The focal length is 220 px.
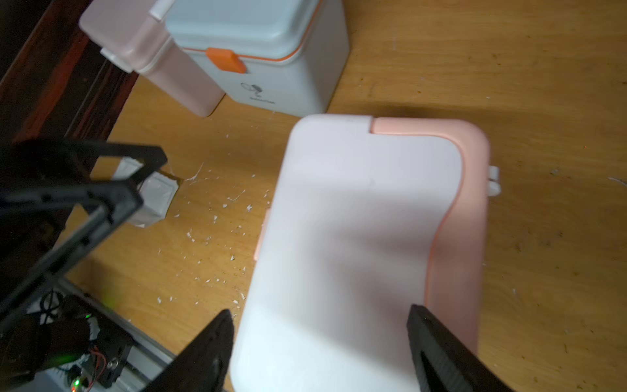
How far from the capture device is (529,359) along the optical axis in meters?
0.220

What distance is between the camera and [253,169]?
0.385m

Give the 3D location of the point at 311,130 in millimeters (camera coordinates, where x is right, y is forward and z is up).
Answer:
(-5, 183, 50)

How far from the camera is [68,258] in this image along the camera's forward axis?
0.108 m

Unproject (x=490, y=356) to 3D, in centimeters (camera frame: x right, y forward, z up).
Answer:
(18.1, 22.9, -15.9)

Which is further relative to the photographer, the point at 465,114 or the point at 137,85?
the point at 137,85

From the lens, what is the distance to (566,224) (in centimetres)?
23.9

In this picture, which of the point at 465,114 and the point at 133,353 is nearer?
the point at 465,114

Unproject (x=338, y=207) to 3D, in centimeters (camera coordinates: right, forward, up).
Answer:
(1.5, 15.8, -0.9)

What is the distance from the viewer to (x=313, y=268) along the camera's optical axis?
0.152 meters

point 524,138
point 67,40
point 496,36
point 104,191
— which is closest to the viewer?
point 104,191

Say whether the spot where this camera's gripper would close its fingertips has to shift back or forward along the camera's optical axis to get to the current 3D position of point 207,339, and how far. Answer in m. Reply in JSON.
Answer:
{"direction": "back", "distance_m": 0.018}

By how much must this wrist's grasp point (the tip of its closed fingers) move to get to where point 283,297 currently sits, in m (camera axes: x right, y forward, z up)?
(-0.024, 0.058, -0.016)

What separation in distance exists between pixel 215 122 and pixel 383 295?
1.443 ft

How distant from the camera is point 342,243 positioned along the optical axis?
0.151m

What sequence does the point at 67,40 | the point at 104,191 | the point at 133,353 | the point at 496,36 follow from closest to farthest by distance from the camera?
1. the point at 104,191
2. the point at 496,36
3. the point at 133,353
4. the point at 67,40

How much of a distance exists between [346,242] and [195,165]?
39.0 cm

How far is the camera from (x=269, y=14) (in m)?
0.239

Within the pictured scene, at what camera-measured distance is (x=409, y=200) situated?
146 millimetres

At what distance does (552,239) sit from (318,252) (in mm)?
269

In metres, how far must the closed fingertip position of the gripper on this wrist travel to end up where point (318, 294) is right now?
0.053

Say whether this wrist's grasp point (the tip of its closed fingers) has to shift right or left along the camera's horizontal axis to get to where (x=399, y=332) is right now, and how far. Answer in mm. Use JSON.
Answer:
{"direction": "right", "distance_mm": 49}

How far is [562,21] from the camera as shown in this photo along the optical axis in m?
0.296

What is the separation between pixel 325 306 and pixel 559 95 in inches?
14.69

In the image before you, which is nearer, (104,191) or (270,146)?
(104,191)

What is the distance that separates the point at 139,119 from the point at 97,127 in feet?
0.546

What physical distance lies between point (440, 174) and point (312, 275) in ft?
0.349
